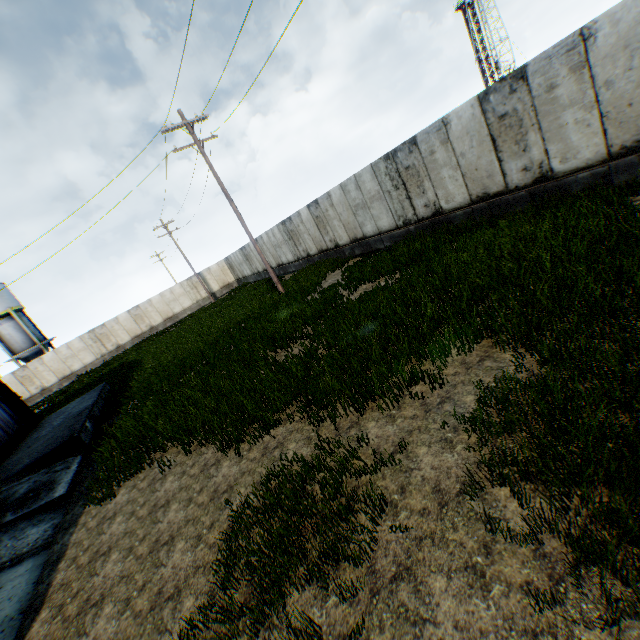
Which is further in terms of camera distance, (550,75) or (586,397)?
(550,75)

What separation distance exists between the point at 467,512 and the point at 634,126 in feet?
30.4

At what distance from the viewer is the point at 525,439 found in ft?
11.1

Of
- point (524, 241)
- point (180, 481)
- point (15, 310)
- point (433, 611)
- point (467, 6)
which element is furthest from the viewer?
point (467, 6)

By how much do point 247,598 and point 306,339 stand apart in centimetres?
666

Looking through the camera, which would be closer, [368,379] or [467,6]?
[368,379]

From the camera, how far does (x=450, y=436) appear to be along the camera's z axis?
12.7 feet

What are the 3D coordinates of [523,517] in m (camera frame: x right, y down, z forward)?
(1.66, 1.61, 2.60)

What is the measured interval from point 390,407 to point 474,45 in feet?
297

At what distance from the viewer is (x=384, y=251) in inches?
522

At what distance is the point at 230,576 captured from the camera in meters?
3.64

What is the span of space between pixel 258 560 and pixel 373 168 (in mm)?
13681

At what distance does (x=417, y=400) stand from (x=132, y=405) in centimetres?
1104

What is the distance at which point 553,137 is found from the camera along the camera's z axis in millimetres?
8305

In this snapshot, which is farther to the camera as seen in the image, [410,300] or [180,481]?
[410,300]

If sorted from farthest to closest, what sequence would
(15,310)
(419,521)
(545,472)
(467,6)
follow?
(467,6), (15,310), (419,521), (545,472)

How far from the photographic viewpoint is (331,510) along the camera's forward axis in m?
3.45

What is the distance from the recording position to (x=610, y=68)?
22.7ft

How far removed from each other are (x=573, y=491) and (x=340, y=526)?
2113 mm

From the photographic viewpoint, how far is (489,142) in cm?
952

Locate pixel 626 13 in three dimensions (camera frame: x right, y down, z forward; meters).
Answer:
(6.09, -6.09, 6.36)

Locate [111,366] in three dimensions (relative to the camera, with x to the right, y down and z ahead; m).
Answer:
(-17.17, 3.83, 26.36)

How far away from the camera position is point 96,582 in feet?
15.2
